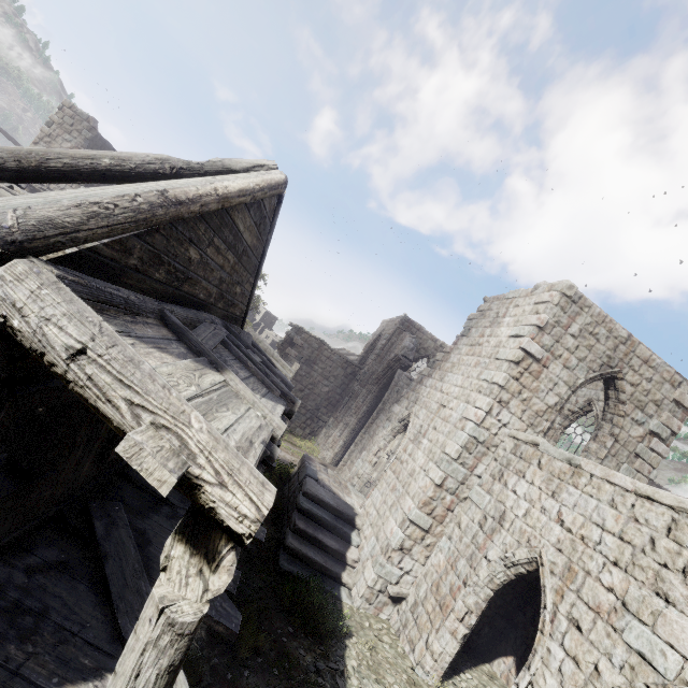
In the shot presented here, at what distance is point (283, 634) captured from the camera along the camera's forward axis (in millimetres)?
6785

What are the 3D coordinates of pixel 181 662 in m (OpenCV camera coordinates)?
(-1.13, 2.22, 2.39)

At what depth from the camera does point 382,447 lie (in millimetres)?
14438

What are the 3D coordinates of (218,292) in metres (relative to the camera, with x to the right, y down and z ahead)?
(-2.57, -1.05, 7.05)

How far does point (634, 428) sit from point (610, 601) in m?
6.93

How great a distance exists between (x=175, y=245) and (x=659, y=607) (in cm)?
860

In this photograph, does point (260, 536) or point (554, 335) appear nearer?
point (260, 536)

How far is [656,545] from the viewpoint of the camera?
5559mm

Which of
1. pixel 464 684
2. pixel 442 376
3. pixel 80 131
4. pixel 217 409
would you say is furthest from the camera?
pixel 80 131

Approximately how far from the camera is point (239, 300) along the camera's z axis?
8695mm

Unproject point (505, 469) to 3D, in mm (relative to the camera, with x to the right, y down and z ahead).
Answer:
(4361, 3376, 9273)

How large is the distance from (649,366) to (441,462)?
23.7 feet

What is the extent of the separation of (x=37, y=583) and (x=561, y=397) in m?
11.8

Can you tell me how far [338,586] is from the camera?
31.9 feet

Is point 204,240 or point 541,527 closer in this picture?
point 204,240

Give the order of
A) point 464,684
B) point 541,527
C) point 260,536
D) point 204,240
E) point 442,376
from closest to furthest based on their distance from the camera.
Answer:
point 204,240 → point 260,536 → point 541,527 → point 464,684 → point 442,376

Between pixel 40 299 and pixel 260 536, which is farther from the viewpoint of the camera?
pixel 260 536

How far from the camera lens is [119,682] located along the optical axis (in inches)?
89.0

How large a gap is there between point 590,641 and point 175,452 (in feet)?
23.9

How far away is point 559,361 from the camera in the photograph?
10148 mm

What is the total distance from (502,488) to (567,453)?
192 centimetres

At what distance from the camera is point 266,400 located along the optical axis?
5590mm

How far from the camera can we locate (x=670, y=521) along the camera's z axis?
559 cm
